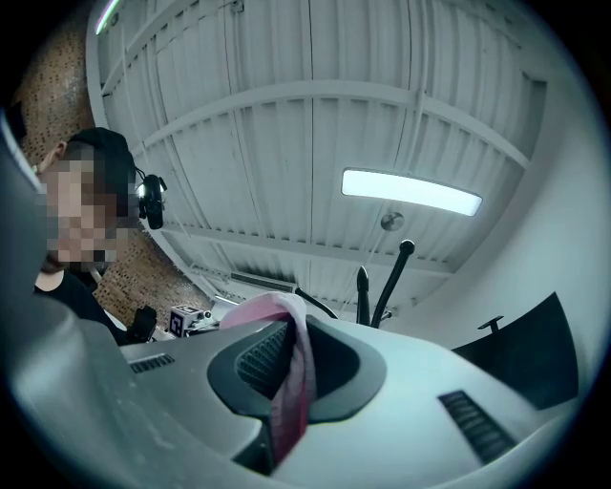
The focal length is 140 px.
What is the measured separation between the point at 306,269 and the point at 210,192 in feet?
6.286

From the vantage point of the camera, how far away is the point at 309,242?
196.9 cm

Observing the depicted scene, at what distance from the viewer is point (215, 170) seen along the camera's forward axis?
149.5cm

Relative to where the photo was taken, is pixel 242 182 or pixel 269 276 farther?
pixel 269 276

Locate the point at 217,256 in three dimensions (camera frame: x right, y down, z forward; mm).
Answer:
(-1879, 326, 2856)

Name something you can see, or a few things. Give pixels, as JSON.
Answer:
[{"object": "cloth", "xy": [292, 388]}]

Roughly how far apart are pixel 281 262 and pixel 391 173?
2.076 m

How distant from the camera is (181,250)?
310.1 cm

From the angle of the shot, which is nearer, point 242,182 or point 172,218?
point 242,182

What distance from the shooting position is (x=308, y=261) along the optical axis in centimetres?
224.3

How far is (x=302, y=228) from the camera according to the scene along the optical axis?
1.837 meters

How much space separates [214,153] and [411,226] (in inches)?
95.29

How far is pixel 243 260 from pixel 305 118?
2.543 metres

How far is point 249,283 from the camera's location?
106.11 inches

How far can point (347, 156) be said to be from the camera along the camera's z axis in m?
1.121

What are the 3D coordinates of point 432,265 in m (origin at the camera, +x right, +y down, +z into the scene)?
(1.810, 0.341, 1.583)

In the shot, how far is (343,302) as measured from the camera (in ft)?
9.951

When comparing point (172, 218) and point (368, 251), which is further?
point (172, 218)
